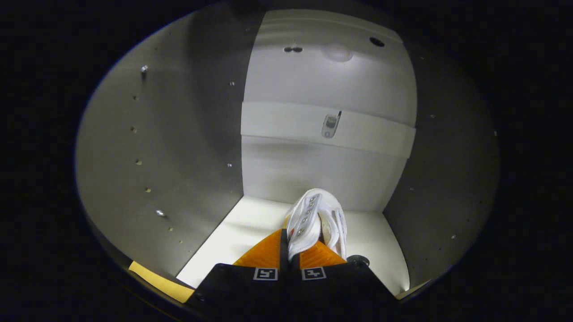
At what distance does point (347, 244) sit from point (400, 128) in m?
0.25

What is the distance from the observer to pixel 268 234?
207mm

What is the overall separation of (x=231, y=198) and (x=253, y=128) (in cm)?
15.4

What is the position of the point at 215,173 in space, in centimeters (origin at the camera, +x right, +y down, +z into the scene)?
(-11.2, 1.2, 20.1)

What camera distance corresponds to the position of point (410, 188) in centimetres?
20.1

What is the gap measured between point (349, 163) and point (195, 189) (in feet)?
0.82

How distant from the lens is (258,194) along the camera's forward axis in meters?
0.30

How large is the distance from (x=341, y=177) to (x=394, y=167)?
11.5 centimetres

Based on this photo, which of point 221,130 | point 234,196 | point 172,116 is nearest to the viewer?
point 172,116

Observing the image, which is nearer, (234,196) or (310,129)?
(310,129)

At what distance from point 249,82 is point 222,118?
98 mm

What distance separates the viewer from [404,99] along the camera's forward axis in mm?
181

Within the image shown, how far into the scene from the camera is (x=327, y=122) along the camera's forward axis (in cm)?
22.7

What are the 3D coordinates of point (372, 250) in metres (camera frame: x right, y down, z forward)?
(0.132, 0.154, 0.169)

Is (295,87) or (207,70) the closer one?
(207,70)

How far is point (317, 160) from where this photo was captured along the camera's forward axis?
0.26m

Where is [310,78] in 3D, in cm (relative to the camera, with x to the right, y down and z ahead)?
(3.3, -16.8, 19.8)

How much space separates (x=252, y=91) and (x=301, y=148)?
15.0 cm

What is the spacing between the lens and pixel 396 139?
8.44 inches

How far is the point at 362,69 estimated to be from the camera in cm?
17.3

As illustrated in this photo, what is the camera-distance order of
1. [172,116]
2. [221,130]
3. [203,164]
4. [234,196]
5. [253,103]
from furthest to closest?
[234,196] → [253,103] → [221,130] → [203,164] → [172,116]

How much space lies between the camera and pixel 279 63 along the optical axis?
0.19 metres

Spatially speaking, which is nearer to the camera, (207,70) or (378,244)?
(207,70)
